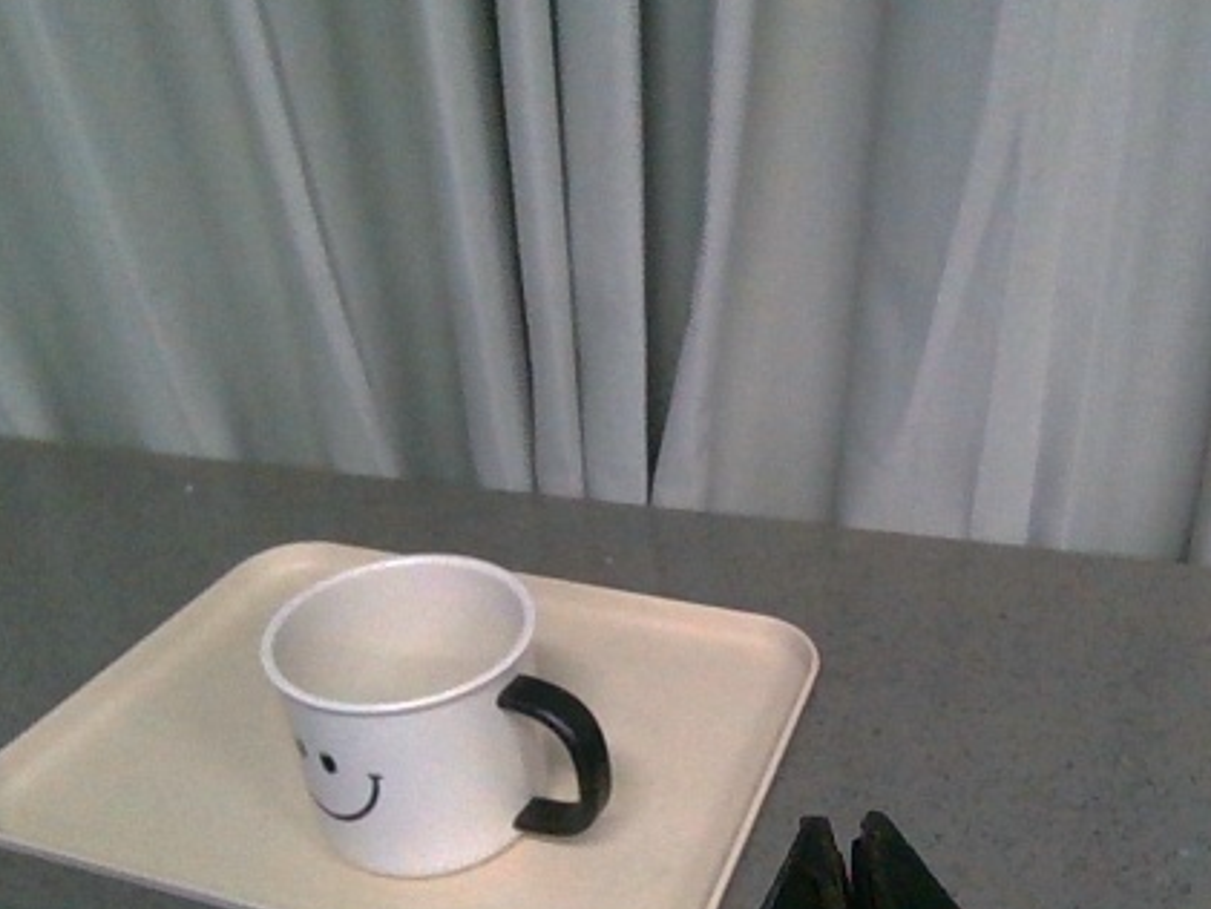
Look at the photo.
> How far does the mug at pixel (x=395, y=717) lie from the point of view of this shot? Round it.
Around 36 centimeters.
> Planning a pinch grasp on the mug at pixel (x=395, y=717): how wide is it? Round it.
Maybe 8 centimeters.
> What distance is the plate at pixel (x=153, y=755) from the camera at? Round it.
It's about 48 centimeters away.
